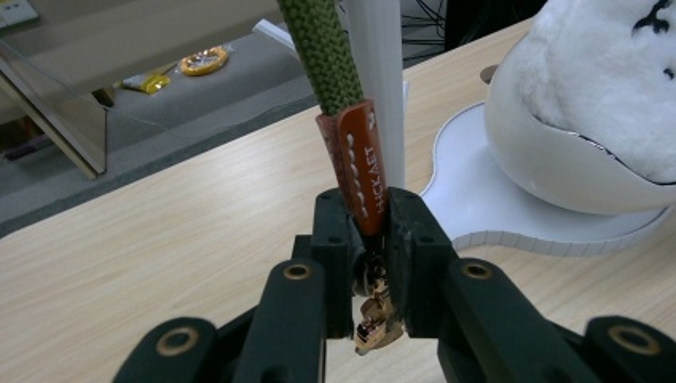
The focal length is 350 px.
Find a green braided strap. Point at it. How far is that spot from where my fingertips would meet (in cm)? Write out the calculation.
Where the fingertips would meet: pixel (367, 214), depth ≈ 11.4 cm
Green braided strap: pixel (316, 29), depth ≈ 6.8 cm
Ahead = object depth - fingertip depth = 6.8 - 11.4 = -4.6 cm
Right of the fingertips ≈ -1.4 cm
Down from the fingertips ≈ -4.0 cm
Straight-line distance = sqrt(ahead^2 + right^2 + down^2) = sqrt((-4.6)^2 + (-1.4)^2 + (-4.0)^2) = 6.3 cm
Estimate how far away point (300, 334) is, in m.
0.054
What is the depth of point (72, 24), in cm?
111.1
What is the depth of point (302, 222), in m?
0.281
